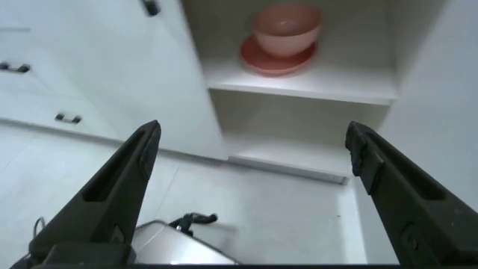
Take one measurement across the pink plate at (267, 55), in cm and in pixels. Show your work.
Physical size ≈ 15.0 cm
Edges: (241, 53), (309, 60)
Apparent size = √((309 - 241)² + (60 - 53)²) = 68 px
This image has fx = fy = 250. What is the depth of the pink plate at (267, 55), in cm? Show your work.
Distance = focal length · physical size / apparent size = 250 · 15.0 / 68 = 55.1 cm
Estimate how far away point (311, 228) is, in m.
0.701
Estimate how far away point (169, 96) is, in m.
0.564
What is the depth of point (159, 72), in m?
0.508
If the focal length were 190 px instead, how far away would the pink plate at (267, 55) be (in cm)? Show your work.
Distance = focal length · physical size / apparent size = 190 · 15.0 / 68 = 41.9 cm
